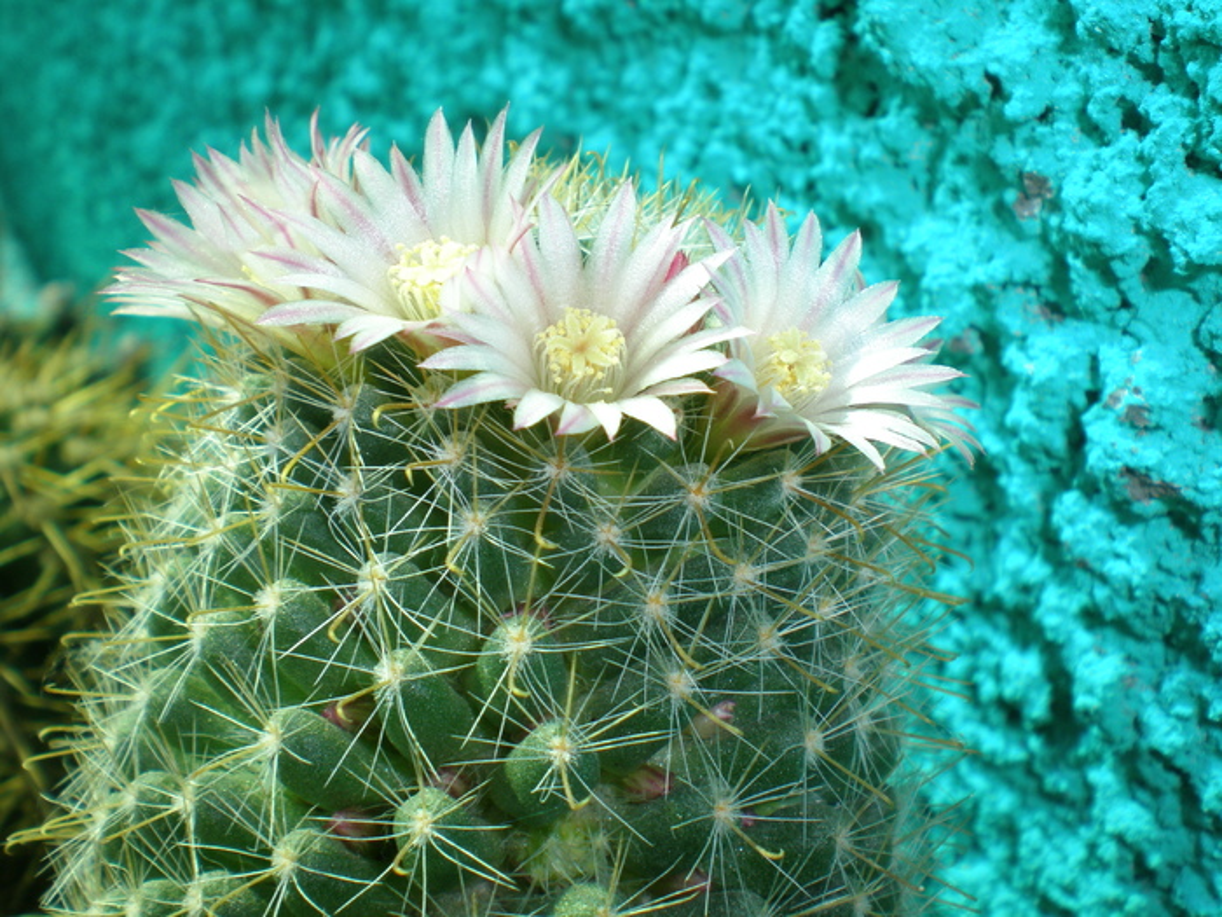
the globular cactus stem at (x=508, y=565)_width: 5.5 cm
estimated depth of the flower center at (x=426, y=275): 10.4 cm
